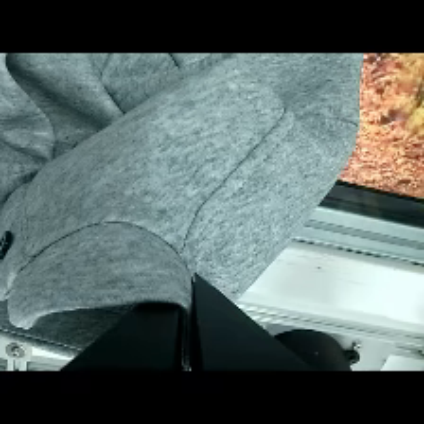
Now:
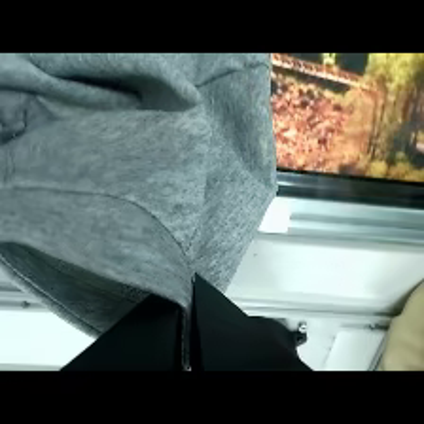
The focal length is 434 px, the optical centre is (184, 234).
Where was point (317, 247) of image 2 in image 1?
[382, 266]
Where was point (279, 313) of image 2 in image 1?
[335, 330]
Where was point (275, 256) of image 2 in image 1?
[339, 272]
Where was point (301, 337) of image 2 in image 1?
[354, 357]
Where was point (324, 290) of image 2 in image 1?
[381, 311]
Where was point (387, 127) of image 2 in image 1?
out of view
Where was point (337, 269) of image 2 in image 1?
[398, 291]
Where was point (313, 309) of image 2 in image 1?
[367, 329]
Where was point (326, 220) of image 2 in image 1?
[395, 240]
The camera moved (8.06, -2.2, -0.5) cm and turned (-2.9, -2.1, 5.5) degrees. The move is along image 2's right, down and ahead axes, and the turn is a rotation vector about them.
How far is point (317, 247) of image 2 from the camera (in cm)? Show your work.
Match in image 1: (382, 266)
Lens distortion: small
Without the rotation = (382, 266) rotated by (2.9, 2.1, -5.5) degrees = (402, 224)
Parallax in x = 402 − 317 = 85 px
Pixels from centre = 402 − 184 = 218 px
Depth = (focal length × move right − pixels from centre × move ahead) / parallax = (434 × 8.06 − 218 × (-0.5)) / 85 = (3498.04 − (-109)) / 85 = 3607.04 / 85 = 42.4 cm
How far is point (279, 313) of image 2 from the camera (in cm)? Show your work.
Match in image 1: (335, 330)
Lens distortion: small
Without the rotation = (335, 330) rotated by (2.9, 2.1, -5.5) degrees = (359, 293)
Parallax in x = 359 − 279 = 80 px
Pixels from centre = 359 − 184 = 175 px
Depth = (focal length × move right − pixels from centre × move ahead) / parallax = (434 × 8.06 − 175 × (-0.5)) / 80 = (3498.04 − (-87.5)) / 80 = 3585.54 / 80 = 44.8 cm
